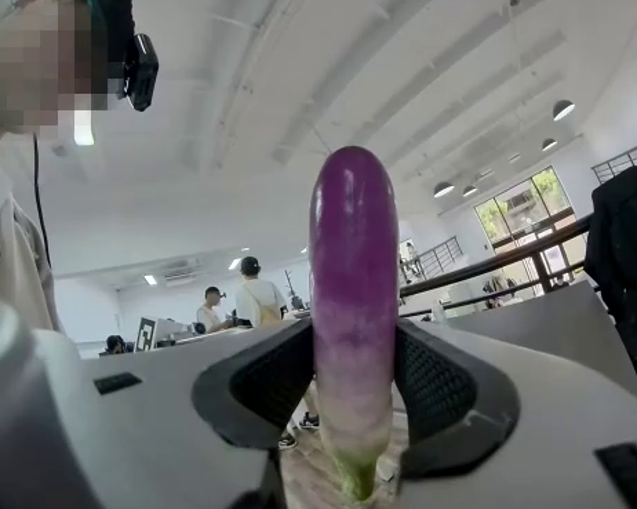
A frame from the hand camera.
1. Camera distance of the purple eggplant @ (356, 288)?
That's 0.088 metres.
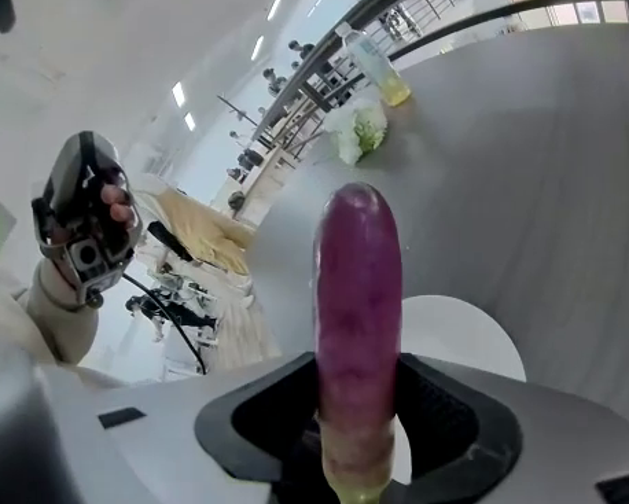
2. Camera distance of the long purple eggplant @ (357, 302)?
That's 0.079 metres.
